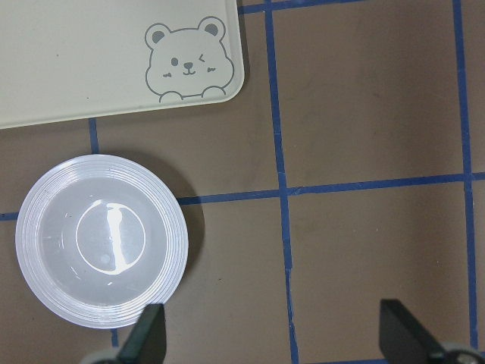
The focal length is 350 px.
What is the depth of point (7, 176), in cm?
48.3
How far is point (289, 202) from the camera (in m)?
0.469
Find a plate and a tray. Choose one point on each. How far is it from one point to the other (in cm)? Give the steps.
Plate: at (100, 241), depth ≈ 47.9 cm
Tray: at (75, 61), depth ≈ 46.5 cm
Difference in the image plane ≈ 24.1 cm
Depth difference = 47.9 - 46.5 = 1.4 cm
Total distance = √(difference in the image plane² + depth difference²) = √(24.1² + 1.4²) = 24.1 cm
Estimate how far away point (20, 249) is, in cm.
45.4
